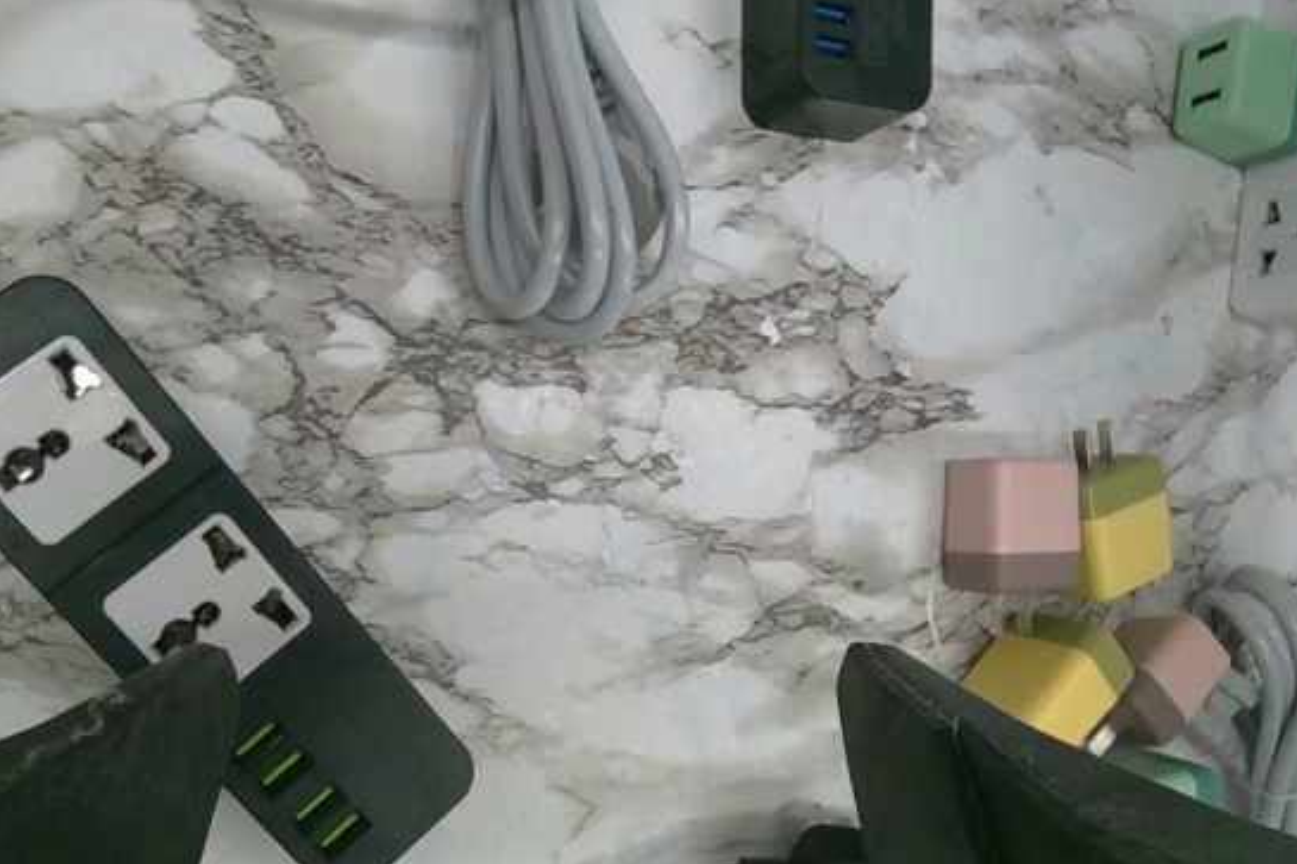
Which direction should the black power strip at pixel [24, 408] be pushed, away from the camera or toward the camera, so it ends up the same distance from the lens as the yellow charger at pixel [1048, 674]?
away from the camera
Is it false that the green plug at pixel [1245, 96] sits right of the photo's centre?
no
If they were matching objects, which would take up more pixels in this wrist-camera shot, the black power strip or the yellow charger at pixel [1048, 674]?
the black power strip
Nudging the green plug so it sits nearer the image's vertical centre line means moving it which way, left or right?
left
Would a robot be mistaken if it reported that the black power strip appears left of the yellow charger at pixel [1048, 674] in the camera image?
no
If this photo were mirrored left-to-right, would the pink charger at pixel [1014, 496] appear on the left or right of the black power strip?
left
